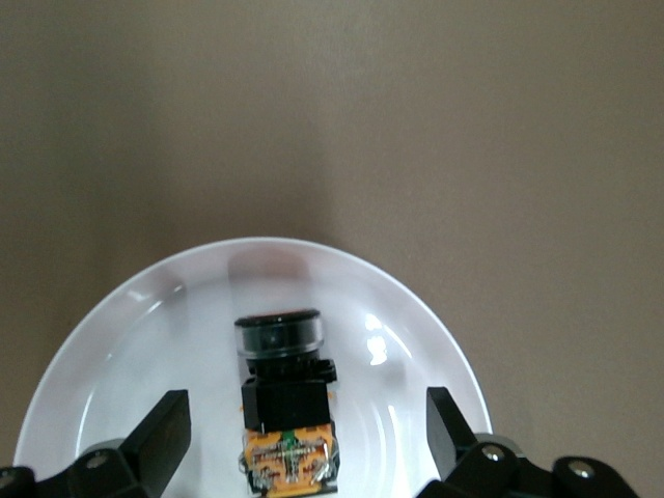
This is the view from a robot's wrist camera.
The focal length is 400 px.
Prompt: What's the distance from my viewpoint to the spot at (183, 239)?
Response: Approximately 7.1 inches.

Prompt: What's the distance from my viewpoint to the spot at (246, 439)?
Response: Approximately 5.8 inches.

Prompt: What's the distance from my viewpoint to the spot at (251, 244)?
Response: Approximately 6.5 inches.

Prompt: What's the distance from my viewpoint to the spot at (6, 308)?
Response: Approximately 6.8 inches.

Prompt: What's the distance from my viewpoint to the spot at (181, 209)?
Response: Approximately 7.1 inches.

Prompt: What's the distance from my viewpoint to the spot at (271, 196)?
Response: Approximately 7.3 inches.

